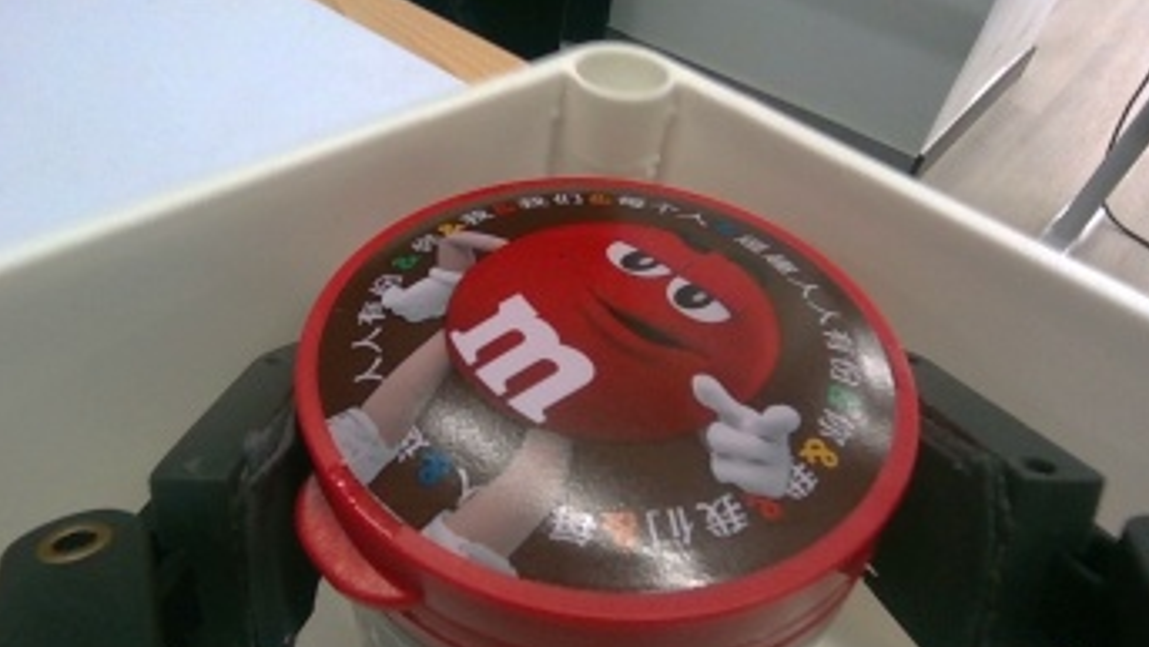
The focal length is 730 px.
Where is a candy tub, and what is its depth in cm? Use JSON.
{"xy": [604, 427], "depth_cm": 5.8}
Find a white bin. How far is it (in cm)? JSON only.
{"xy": [25, 377], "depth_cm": 8.5}
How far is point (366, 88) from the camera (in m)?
0.276
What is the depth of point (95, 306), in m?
0.086
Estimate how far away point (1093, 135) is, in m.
1.634
